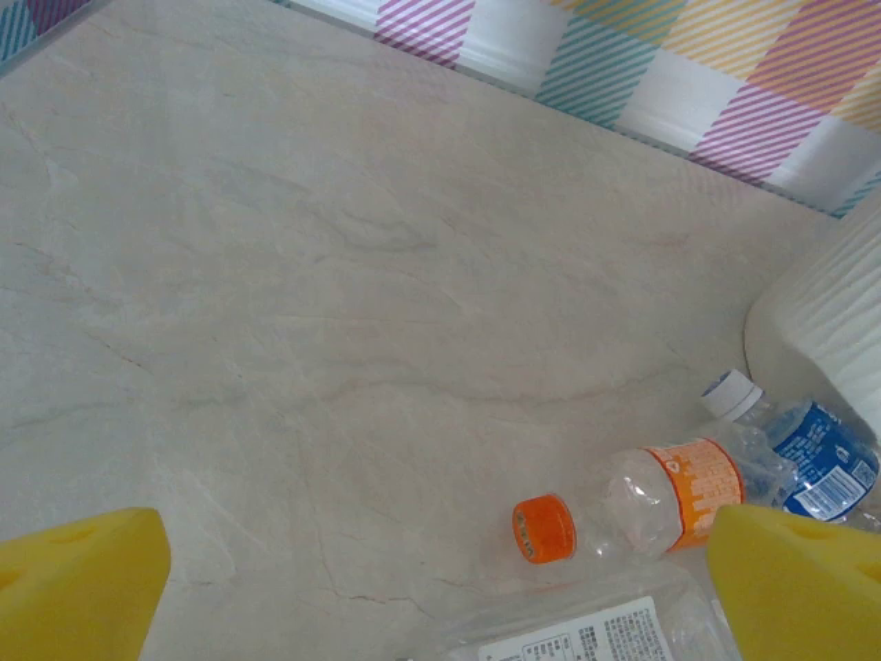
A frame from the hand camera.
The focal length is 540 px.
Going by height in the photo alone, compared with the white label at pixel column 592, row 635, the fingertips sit higher.
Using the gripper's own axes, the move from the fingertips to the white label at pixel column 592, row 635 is 6.5 cm to the right, 13.6 cm down and 7.5 cm forward.
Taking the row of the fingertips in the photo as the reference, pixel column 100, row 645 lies below it.
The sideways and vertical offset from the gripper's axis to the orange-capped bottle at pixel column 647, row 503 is 10.3 cm to the right and 11.5 cm down.
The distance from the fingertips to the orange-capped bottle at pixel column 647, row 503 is 20.1 cm.
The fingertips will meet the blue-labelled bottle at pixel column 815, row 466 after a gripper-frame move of 21.2 cm to the right, 12.5 cm down and 16.6 cm forward.
